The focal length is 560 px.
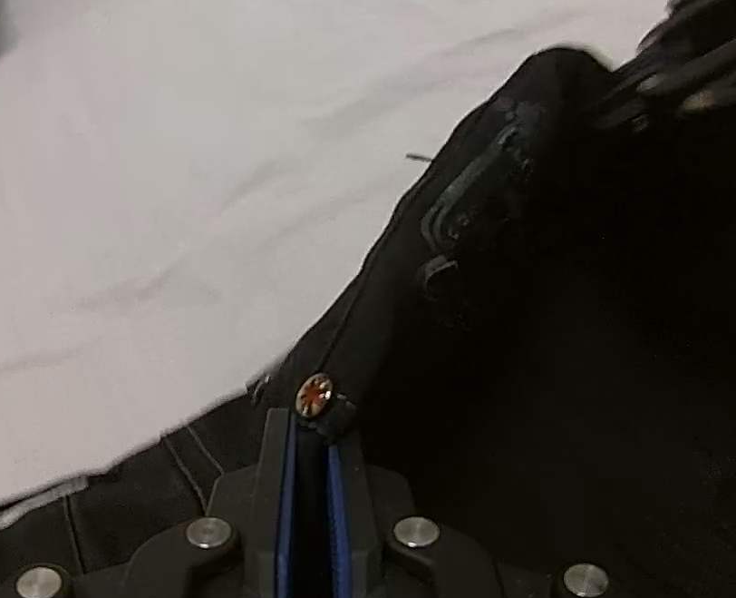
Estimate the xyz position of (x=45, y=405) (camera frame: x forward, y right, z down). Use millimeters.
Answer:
(254, -169, 58)

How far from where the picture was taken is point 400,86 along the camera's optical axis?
13.82 inches

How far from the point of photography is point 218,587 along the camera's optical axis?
70 mm

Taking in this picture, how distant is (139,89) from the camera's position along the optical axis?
41.6cm

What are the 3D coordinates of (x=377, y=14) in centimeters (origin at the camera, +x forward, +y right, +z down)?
(41.2, 1.2, -23.2)

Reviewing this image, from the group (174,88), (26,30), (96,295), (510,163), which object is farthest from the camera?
(26,30)

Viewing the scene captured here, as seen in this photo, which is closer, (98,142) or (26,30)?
(98,142)

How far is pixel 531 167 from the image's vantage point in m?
0.157

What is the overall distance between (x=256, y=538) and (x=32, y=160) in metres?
0.436

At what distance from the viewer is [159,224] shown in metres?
0.315

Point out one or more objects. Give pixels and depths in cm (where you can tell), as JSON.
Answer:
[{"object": "white bed sheet", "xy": [146, 86], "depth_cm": 41.5}, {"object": "metal button", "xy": [313, 394]}]

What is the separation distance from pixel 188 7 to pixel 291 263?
383mm

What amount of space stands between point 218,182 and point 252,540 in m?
0.279

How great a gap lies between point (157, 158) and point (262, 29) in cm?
16.7

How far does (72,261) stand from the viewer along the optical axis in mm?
311

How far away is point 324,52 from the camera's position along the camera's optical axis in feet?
1.284

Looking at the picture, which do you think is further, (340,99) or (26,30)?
(26,30)

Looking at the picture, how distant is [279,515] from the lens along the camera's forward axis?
0.084m
